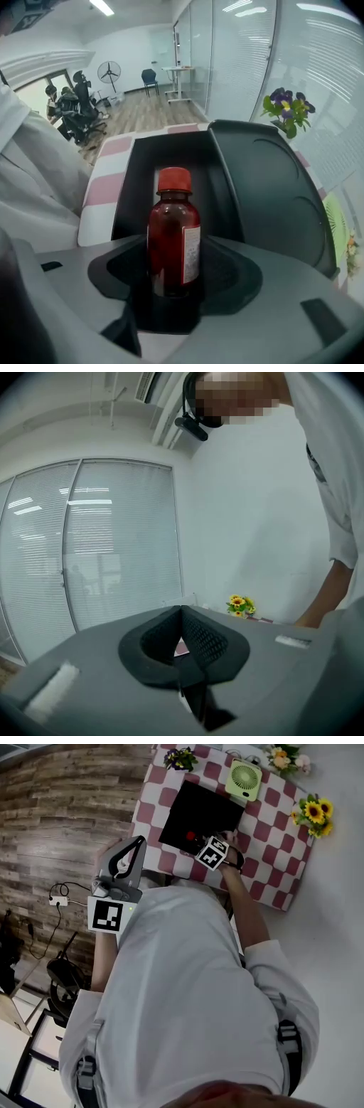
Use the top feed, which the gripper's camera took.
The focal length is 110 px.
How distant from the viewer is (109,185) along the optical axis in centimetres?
17.6

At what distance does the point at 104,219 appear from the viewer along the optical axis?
142 millimetres

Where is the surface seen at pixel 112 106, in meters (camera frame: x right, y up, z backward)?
(-1.680, 1.879, -2.022)

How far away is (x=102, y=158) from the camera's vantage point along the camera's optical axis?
214 mm

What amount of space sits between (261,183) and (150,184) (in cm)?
15.9

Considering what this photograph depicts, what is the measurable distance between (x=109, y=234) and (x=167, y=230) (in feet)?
0.39

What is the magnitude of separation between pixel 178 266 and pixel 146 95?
351.6cm

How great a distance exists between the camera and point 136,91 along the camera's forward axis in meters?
2.66

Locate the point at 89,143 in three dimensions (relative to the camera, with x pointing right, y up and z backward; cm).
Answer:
(-144.0, 61.7, -130.7)

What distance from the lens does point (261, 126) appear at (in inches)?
6.03

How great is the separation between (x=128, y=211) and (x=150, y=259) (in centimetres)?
6.3

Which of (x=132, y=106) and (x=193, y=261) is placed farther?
(x=132, y=106)

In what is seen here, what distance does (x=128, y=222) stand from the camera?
115mm

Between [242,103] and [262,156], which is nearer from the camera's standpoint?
[262,156]

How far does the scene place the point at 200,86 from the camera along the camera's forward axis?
1582 millimetres

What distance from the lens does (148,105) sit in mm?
1914

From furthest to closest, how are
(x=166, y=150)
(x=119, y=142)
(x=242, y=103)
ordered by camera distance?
(x=242, y=103) → (x=119, y=142) → (x=166, y=150)

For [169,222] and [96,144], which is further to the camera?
[96,144]

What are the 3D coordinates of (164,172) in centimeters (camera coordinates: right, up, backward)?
(-1.5, 0.8, -9.1)

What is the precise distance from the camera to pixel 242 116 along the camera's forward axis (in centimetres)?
95.1

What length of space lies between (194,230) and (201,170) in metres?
0.12

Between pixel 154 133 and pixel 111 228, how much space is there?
232 mm

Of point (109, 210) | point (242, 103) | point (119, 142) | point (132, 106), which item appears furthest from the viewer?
point (132, 106)
